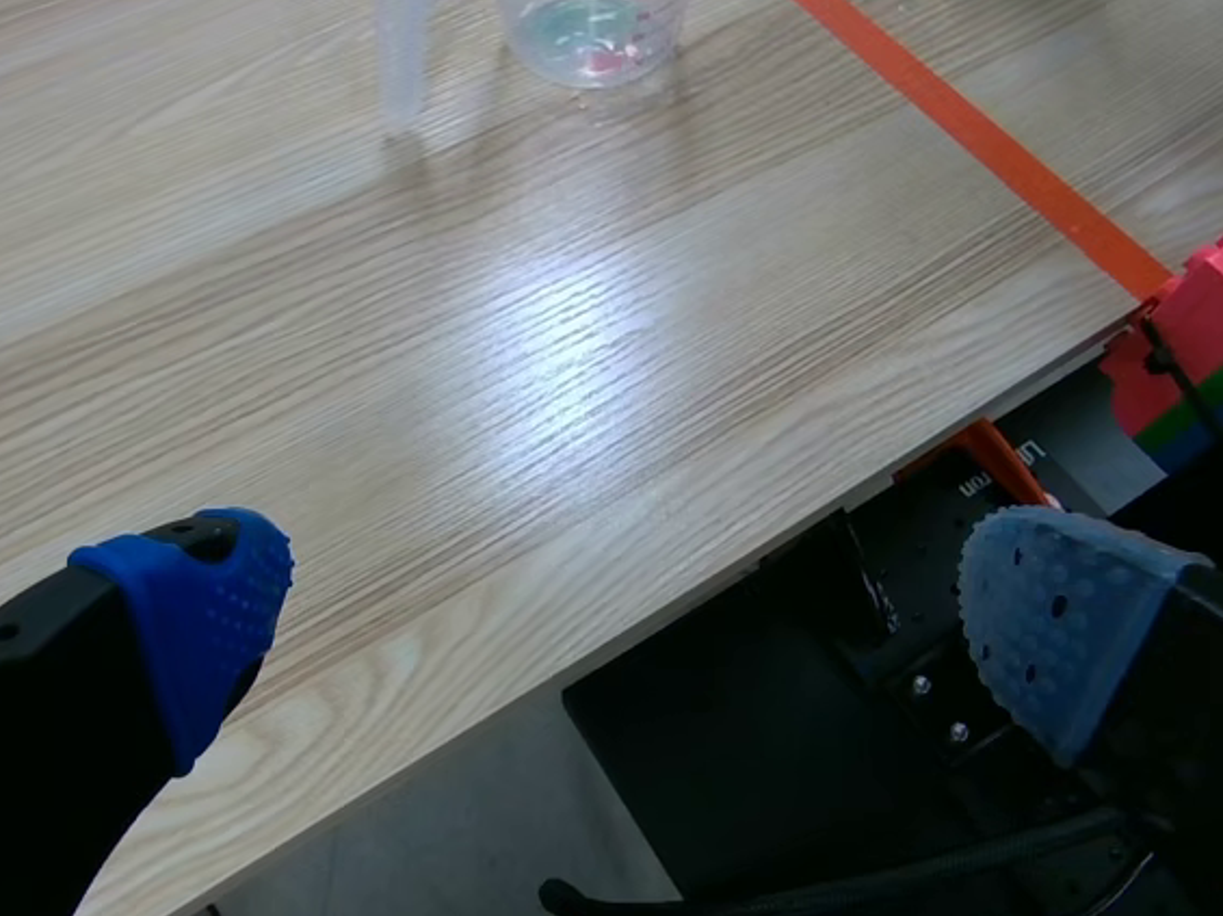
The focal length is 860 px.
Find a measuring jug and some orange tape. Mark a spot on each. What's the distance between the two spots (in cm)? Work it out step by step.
Measuring jug: at (587, 31), depth ≈ 32.6 cm
Orange tape: at (1035, 182), depth ≈ 32.7 cm
Difference in the image plane ≈ 18.3 cm
Depth difference = 32.7 - 32.6 = 0.1 cm
Straight-line distance = sqrt(difference in the image plane^2 + depth difference^2) = sqrt(18.3^2 + 0.1^2) = 18.3 cm
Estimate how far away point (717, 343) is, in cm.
29.7
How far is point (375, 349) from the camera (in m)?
0.30
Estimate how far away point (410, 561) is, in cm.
26.5
